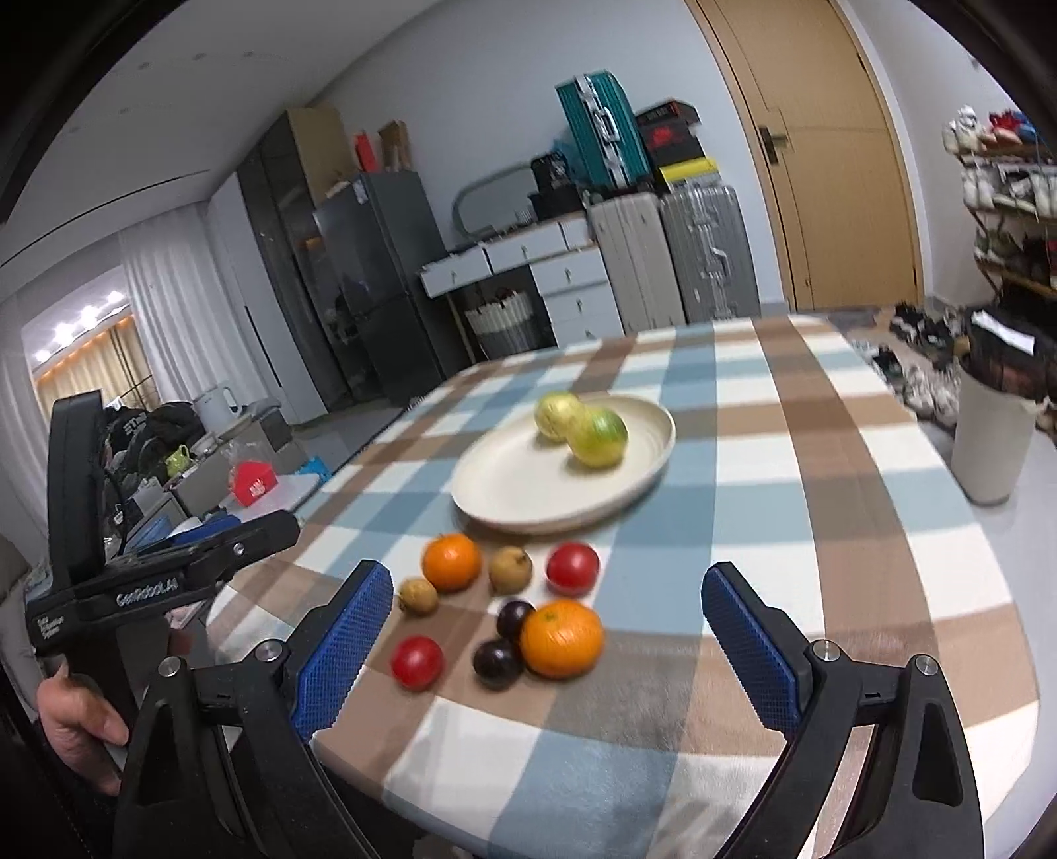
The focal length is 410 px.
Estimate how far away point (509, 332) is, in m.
2.013
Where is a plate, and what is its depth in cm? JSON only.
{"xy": [519, 481], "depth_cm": 36.6}
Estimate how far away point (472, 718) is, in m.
0.179
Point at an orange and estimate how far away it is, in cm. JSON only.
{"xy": [563, 636], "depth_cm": 17.7}
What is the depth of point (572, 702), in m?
0.174
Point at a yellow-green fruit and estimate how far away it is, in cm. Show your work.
Position in the image: (596, 439)
Edges: (567, 438), (627, 438)
Apparent size = 627 − 567 = 60 px
Physical size ≈ 4.9 cm
Depth = focal length × physical size ÷ apparent size = 410 × 4.9 ÷ 60 = 33.5 cm
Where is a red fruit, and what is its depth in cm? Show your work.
Position in the image: (574, 565)
Edges: (547, 563), (597, 575)
Apparent size = √((597 − 547)² + (575 − 563)²) = 51 px
Physical size ≈ 3.0 cm
Depth = focal length × physical size ÷ apparent size = 410 × 3.0 ÷ 51 = 24.1 cm
